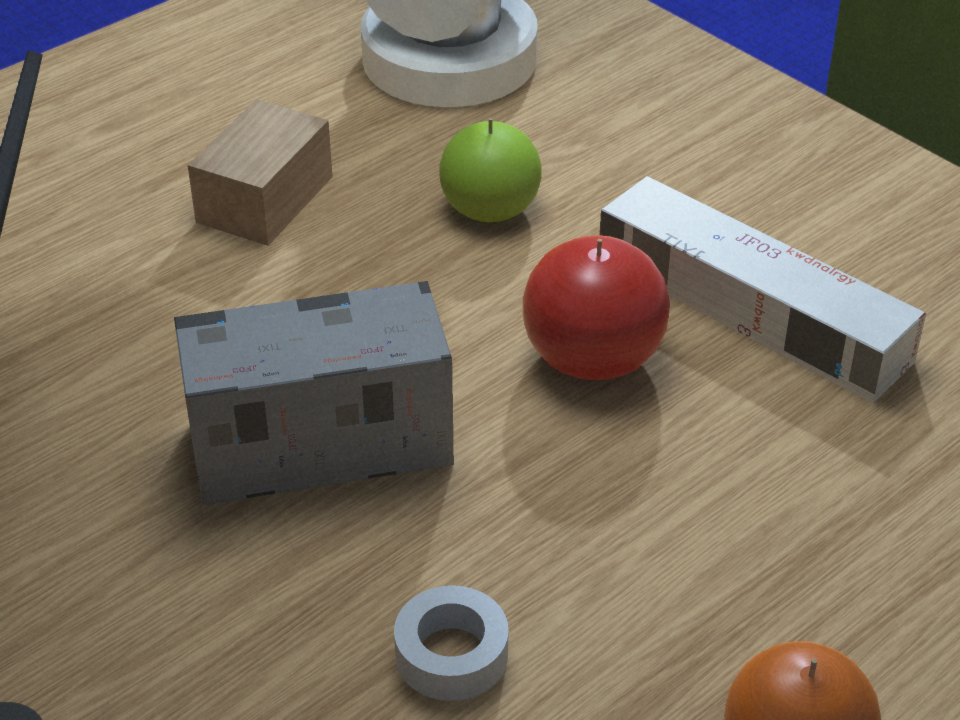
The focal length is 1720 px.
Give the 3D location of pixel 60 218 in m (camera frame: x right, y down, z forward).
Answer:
(-0.264, -0.089, 1.081)

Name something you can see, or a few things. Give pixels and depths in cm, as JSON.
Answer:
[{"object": "box", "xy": [769, 289], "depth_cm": 96.9}]

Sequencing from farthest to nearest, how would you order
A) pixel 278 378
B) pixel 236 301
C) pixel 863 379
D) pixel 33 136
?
1. pixel 33 136
2. pixel 236 301
3. pixel 863 379
4. pixel 278 378

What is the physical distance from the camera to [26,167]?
3.680ft

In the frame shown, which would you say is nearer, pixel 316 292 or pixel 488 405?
pixel 488 405

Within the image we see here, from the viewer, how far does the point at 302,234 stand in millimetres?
1069

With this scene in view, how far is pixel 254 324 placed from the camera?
2.908ft

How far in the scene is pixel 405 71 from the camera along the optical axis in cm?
115.6

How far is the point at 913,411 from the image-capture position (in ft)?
3.120

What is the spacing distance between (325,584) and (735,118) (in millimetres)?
480

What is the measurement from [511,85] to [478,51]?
34 millimetres

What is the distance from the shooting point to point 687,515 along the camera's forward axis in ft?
2.932

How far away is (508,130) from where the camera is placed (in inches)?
41.44

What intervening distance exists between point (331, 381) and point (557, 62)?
0.437m

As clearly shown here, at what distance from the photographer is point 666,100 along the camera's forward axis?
1.179 m

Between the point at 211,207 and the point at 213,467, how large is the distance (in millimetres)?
236

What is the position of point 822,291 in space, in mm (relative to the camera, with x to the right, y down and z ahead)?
(193, -39, 968)

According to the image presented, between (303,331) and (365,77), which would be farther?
(365,77)
